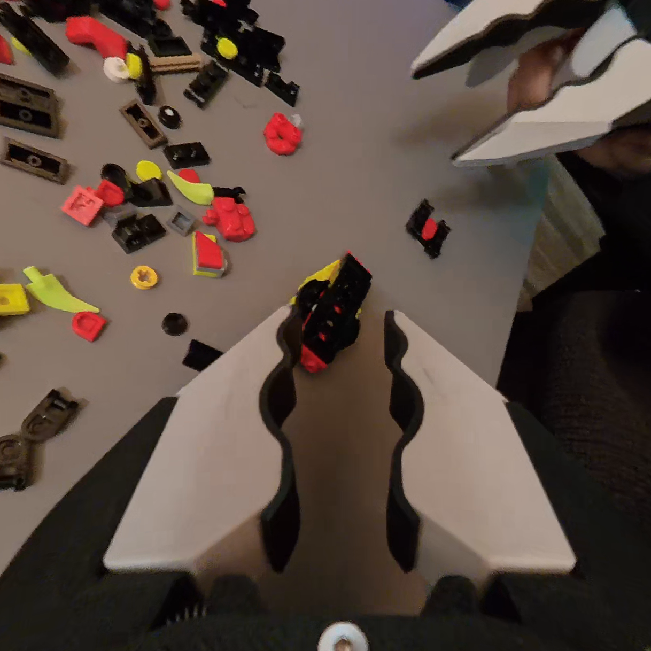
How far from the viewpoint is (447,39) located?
178 mm

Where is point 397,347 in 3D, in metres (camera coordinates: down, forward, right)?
(0.007, 0.122, 0.021)

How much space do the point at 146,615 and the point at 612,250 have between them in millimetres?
437

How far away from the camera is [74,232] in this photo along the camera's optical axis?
5.75 inches

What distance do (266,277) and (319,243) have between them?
0.037 metres

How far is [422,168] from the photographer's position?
27.6cm

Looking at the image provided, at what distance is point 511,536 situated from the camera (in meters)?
0.063

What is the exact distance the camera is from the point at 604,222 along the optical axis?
1.208 ft

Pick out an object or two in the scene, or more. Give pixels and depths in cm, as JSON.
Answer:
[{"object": "table", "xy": [365, 28], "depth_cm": 28.5}]

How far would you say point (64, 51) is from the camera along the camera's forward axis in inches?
6.48

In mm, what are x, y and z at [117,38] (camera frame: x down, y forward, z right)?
(-102, 169, -74)

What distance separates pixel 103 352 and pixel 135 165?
0.071 meters

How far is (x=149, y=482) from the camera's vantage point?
7.6 centimetres

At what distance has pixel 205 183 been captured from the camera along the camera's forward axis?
180mm

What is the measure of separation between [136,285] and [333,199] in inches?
4.30
